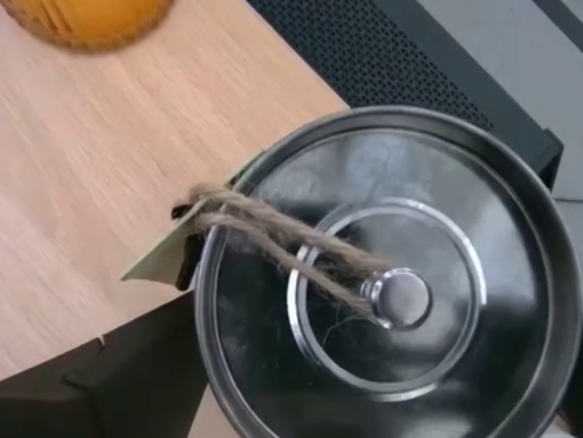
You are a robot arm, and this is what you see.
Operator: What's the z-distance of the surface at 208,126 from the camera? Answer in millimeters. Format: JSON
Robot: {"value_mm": 177}
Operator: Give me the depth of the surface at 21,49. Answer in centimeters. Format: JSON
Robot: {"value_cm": 17.9}
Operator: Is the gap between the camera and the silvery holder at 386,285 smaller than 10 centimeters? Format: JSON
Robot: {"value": true}
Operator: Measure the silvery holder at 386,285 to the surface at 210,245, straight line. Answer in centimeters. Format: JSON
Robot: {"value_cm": 3.4}
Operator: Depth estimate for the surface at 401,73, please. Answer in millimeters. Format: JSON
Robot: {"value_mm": 505}
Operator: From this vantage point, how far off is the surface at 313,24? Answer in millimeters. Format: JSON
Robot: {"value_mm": 511}
